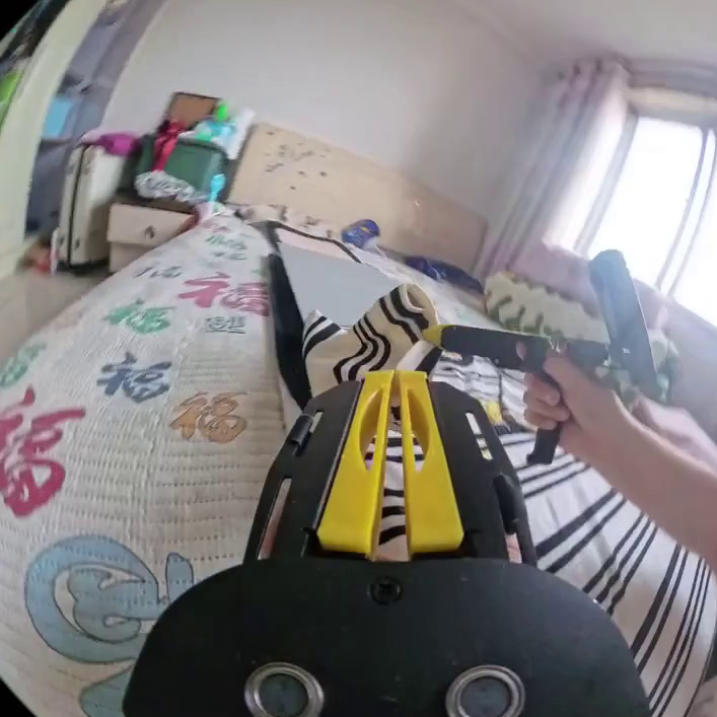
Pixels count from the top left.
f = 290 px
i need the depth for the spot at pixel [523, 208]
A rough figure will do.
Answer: 2.3 m, roughly.
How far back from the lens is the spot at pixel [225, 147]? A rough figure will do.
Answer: Looks like 1.8 m.
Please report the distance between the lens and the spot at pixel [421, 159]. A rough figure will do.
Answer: 2.4 m from the camera.
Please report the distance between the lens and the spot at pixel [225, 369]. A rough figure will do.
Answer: 0.4 m or so.
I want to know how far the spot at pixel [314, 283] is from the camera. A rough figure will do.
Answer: Close to 0.9 m.
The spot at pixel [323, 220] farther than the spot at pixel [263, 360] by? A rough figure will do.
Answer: by 2.0 m
